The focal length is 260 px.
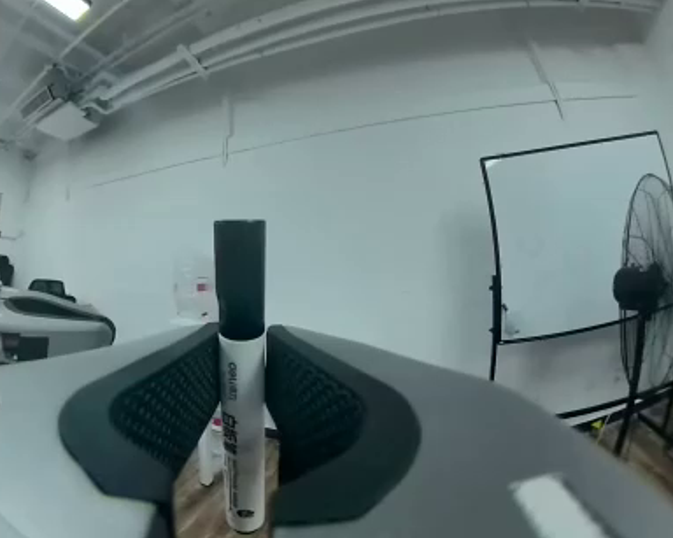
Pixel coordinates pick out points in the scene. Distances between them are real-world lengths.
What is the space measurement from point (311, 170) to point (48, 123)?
3.05m

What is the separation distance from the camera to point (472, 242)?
5.070 ft

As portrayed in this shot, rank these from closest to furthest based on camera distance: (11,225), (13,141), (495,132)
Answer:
(495,132), (13,141), (11,225)

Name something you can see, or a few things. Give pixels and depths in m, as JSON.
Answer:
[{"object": "marker", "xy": [239, 431], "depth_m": 0.102}]

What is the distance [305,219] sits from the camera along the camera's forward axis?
1.69 m

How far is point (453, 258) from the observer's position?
1.57 meters

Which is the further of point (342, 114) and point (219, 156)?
point (219, 156)

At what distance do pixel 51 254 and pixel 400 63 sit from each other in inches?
173.95

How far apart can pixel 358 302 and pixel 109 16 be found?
3.22 m

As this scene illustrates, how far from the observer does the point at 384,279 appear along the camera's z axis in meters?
1.63

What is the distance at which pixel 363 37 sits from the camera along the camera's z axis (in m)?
1.56

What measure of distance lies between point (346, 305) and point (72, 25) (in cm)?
330.0

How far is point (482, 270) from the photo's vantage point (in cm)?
154.3

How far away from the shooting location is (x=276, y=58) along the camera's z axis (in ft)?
5.47

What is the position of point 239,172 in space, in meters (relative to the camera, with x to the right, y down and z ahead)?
(-0.693, -0.695, 1.746)

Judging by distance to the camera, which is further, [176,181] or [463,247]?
[176,181]

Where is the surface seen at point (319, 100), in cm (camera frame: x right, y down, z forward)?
(-6.1, -116.7, 163.3)

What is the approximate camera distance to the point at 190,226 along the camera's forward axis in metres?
1.83
